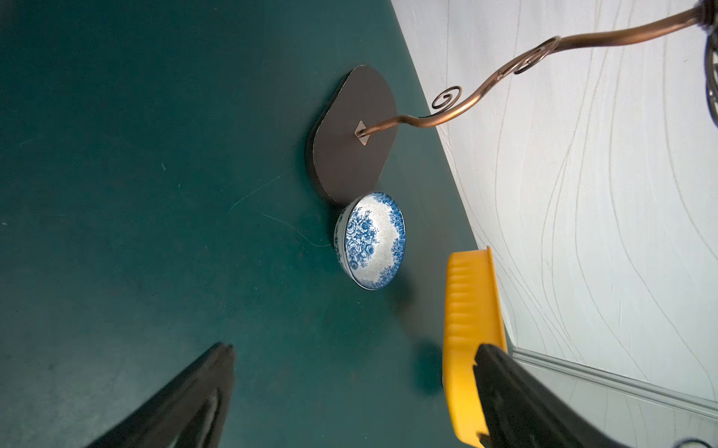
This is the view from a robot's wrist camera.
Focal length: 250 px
(1) Based on this photo, what's the distance between point <344, 387> and point <353, 18> in cm?
Solution: 49.4
(2) Based on this photo, what's the distance between point <137, 362> and point <403, 174> in cm?
Solution: 40.0
(3) Based on this photo, what's the distance between point <525, 337> and point <614, 57> in cm?
Solution: 71.9
(4) Judging by depth only, is point <353, 18> nearer to the viewer than point <137, 362>? True or false?
Solution: false
